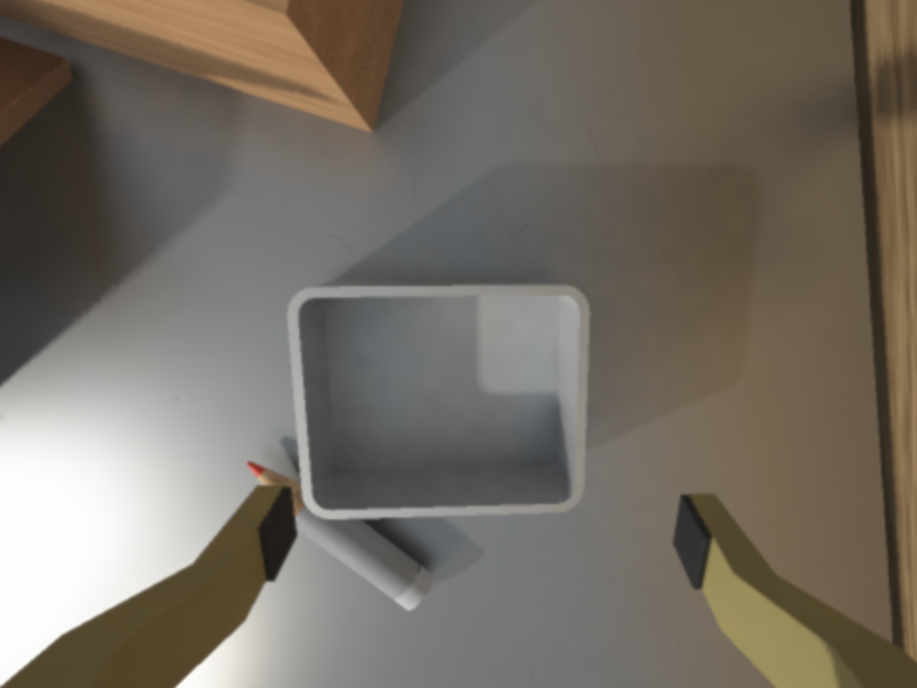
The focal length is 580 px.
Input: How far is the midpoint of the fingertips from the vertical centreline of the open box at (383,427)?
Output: around 15 millimeters
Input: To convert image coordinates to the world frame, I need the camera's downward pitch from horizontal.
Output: around 81°
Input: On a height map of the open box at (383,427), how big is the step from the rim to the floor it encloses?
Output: around 40 millimeters
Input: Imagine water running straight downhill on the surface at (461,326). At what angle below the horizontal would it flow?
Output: around 0°
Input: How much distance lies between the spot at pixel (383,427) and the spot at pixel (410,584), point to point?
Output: around 69 millimeters
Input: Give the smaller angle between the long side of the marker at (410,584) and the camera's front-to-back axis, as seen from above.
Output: around 48°
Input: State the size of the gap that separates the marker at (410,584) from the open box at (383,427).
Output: around 8 millimeters
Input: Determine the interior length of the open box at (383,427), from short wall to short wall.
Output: around 96 millimeters
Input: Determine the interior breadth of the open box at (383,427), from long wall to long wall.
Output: around 77 millimeters
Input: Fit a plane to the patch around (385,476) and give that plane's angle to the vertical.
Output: around 2°
